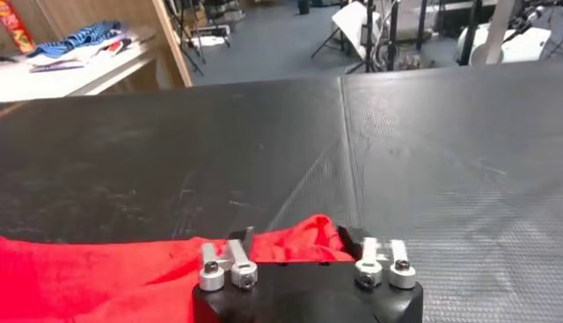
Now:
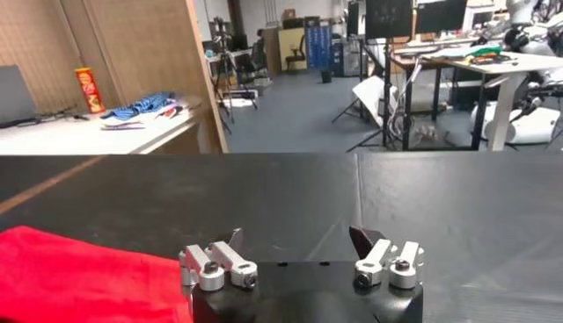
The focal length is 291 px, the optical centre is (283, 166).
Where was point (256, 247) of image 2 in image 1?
[210, 202]
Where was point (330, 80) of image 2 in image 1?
[308, 11]
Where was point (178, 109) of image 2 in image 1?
[125, 42]
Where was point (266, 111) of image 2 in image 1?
[240, 48]
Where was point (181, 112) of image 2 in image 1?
[130, 46]
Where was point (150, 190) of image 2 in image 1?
[80, 139]
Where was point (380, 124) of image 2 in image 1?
[362, 55]
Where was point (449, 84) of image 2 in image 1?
[436, 8]
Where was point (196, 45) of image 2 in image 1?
out of view
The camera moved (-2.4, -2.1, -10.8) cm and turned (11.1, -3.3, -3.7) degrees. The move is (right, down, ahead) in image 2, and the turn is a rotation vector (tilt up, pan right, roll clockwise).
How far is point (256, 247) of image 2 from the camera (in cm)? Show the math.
Match in image 1: (210, 202)
Lens distortion: small
With the camera's turn undone = (210, 202) rotated by (-11.1, 3.3, 3.7) degrees = (221, 256)
Disparity in x = 221 − 256 = -35 px
Pixels from centre = 221 − 283 = -62 px
Depth = (focal length × move right − pixels from centre × move ahead) ÷ disparity = (291 × (-2.4) − (-62) × (-10.8)) ÷ (-35) = (-698.4 − 669.6) ÷ (-35) = -1368 ÷ (-35) = 39.1 cm
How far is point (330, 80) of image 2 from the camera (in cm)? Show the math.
Match in image 1: (308, 11)
Lens distortion: small
With the camera's turn undone = (308, 11) rotated by (-11.1, 3.3, 3.7) degrees = (330, 79)
Disparity in y = 79 − 80 = -1 px, too small to triangulate
Depth ≈ 574.0 cm
